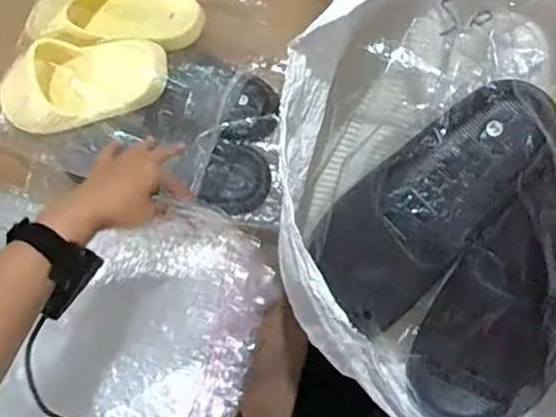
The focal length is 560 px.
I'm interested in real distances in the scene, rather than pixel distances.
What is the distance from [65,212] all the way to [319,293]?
0.259 meters

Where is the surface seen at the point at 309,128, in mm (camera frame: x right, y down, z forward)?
(26, -66, 451)

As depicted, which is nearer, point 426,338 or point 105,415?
point 426,338

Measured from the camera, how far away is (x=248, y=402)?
690mm

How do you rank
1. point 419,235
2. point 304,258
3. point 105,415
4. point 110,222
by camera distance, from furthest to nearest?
point 105,415 → point 110,222 → point 419,235 → point 304,258

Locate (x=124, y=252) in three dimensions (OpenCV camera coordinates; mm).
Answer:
(-181, 50, 692)

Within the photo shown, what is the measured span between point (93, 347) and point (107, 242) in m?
0.126

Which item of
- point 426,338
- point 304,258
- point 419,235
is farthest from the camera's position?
point 426,338

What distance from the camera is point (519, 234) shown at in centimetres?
42.5

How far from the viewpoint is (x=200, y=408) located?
0.678 metres

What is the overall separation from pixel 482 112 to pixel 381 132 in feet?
0.319

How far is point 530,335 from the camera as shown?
411 mm

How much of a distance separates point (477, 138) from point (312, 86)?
0.480 feet

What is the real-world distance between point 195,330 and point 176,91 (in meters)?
0.282

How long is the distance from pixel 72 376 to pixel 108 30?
16.36 inches

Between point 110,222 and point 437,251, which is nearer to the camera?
point 437,251

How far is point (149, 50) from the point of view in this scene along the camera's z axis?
0.635m

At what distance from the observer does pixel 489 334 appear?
1.405ft

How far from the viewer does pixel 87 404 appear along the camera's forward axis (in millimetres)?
689

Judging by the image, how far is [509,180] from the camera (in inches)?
17.24

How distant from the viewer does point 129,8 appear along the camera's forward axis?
0.685 m

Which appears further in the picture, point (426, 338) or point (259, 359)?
point (259, 359)

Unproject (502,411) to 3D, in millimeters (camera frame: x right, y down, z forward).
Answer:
(176, 157, 434)
